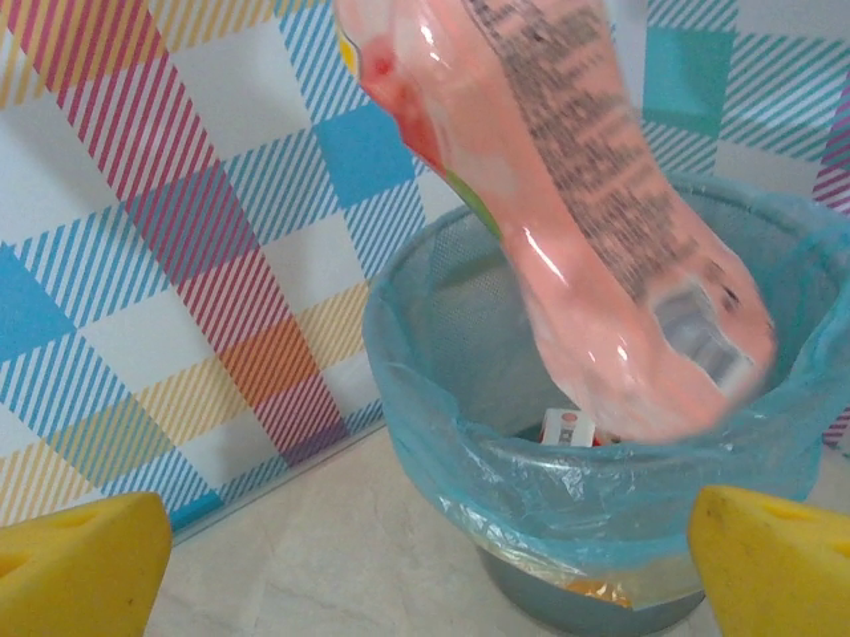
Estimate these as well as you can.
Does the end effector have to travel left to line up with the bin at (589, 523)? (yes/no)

no

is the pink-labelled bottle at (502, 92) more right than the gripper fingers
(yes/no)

yes

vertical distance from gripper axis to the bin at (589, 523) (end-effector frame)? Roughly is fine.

down: 10cm

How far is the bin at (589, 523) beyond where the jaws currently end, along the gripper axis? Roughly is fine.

9cm

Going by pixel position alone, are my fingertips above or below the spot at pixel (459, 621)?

above

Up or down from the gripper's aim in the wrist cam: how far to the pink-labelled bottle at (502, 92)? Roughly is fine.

up: 7cm

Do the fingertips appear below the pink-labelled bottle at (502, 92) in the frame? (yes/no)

yes

